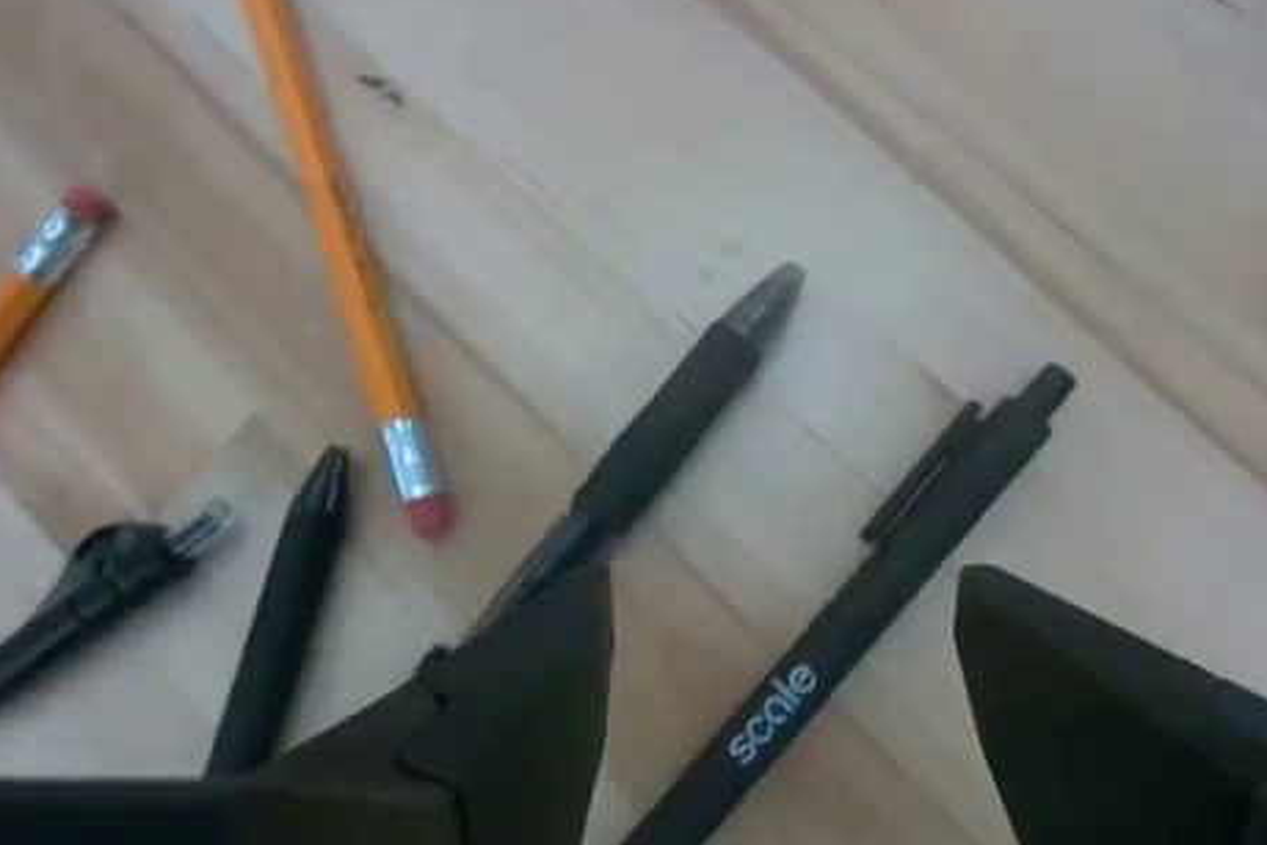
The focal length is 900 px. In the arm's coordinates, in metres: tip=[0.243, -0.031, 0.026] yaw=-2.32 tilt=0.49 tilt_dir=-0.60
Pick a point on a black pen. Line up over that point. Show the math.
Black pen: pixel (840, 642)
Where the gripper would land: (786, 586)
Offset right in the image ≈ 0.009 m
Offset up in the image ≈ -0.008 m
Image right, in the arm's axes = (cos(yaw), sin(yaw)) = (cos(-2.32), sin(-2.32)) = (-0.681, -0.732)
Image up, in the arm's axes = (-sin(yaw), cos(yaw)) = (0.732, -0.681)
Move = offset right × image right + offset up × image up = 0.009 × (-0.681, -0.732) + (-0.008) × (0.732, -0.681) = (-0.012, -0.001) m
Goal = tip + move = (0.243, -0.031) + (-0.012, -0.001) = (0.231, -0.032) m
Distance to move = √((-0.012)² + (-0.001)²) = 0.012 m
Lined up to begin with (within 0.02 m)? 0.012 < 0.02, so yes
